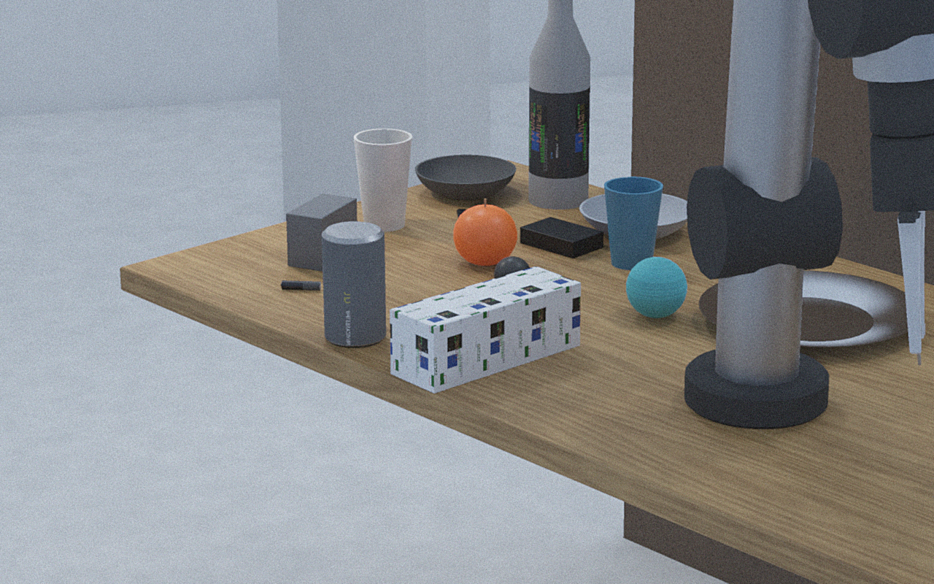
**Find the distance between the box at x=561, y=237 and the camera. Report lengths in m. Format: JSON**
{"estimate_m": 2.70}

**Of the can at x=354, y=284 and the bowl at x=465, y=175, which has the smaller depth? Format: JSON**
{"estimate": "can"}

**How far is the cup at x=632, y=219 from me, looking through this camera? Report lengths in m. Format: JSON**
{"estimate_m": 2.63}

